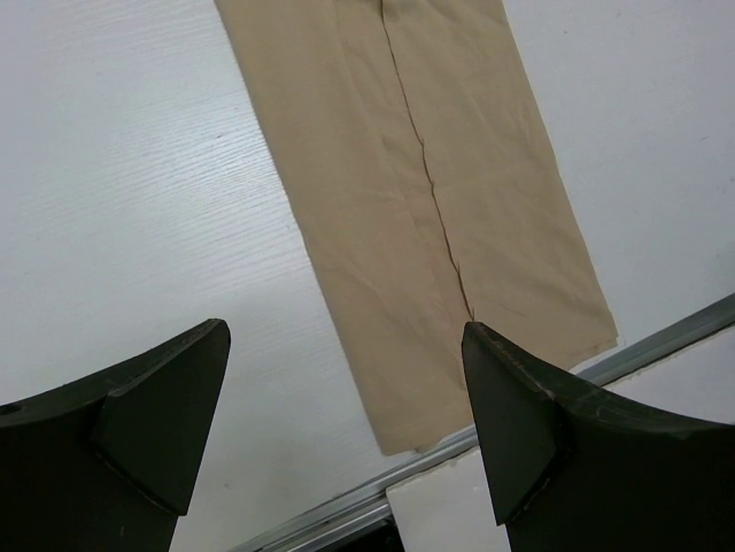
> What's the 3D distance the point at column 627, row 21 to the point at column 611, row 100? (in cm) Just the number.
8.2
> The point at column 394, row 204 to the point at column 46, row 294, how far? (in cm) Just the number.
26.3
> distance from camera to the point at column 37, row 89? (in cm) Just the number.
31.4
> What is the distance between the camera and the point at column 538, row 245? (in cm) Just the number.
39.5
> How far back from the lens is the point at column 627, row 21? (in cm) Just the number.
43.0
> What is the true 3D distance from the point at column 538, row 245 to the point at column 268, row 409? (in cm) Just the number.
26.6
